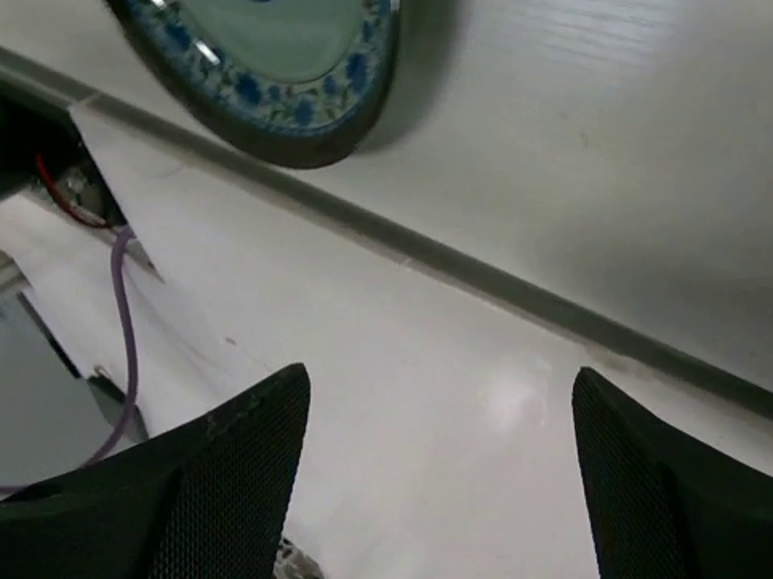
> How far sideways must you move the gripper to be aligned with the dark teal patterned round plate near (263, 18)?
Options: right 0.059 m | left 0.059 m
left 0.059 m
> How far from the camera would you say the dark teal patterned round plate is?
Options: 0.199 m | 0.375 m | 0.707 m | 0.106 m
0.199 m
